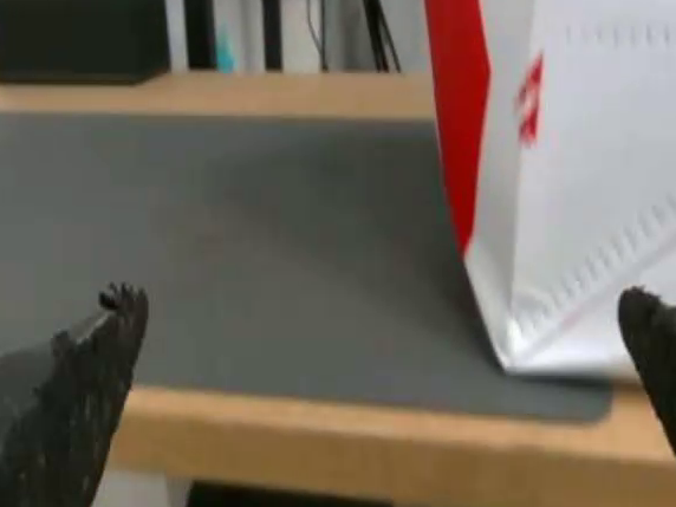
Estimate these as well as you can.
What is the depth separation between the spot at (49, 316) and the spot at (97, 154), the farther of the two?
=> 21.2 cm
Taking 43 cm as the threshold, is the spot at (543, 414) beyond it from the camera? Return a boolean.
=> false
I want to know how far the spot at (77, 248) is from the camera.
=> 33.9 cm
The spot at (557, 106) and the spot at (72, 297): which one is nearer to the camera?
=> the spot at (557, 106)
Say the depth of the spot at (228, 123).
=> 57.5 cm
